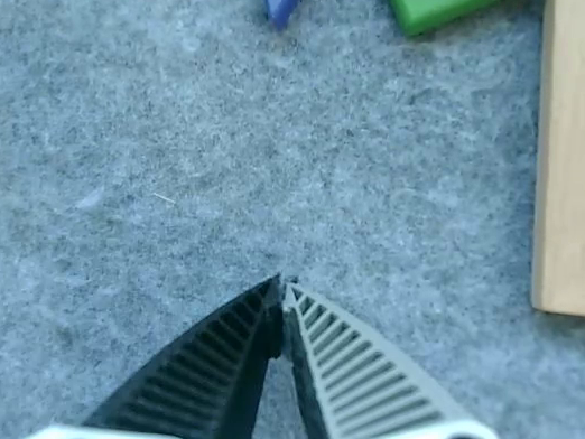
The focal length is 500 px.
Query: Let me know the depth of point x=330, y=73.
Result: 13.4cm
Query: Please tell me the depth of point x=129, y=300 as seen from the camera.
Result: 13.8cm
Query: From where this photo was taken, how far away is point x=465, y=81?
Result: 12.9cm
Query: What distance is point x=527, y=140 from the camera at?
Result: 12.6cm
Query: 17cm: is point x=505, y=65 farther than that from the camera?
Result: no
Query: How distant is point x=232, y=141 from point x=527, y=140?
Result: 7.5cm
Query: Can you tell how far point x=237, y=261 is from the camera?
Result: 13.4cm
